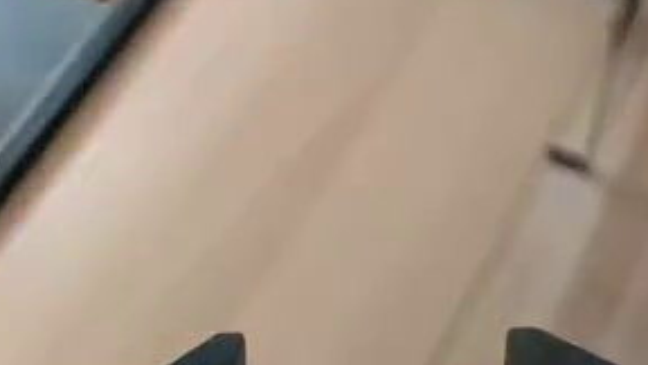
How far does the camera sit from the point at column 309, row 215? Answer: 31.1cm from the camera.
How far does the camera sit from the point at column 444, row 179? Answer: 31.0cm from the camera.
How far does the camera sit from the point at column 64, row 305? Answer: 30.7cm from the camera.
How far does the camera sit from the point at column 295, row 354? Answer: 27.9cm from the camera.
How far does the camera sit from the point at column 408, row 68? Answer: 34.3cm from the camera.
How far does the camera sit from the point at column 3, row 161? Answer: 52.9cm from the camera.
